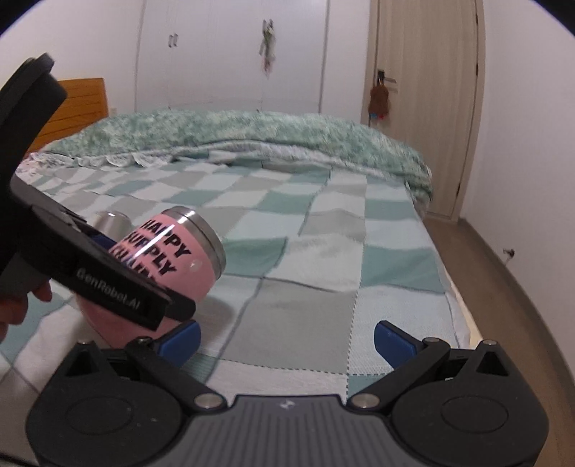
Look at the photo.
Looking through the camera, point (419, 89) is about 57.5 inches away.
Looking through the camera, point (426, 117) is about 61.2 inches away.
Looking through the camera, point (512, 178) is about 44.8 inches away.
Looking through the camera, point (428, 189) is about 28.0 inches away.
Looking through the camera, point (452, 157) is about 64.6 inches away.
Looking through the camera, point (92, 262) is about 3.9 inches away.
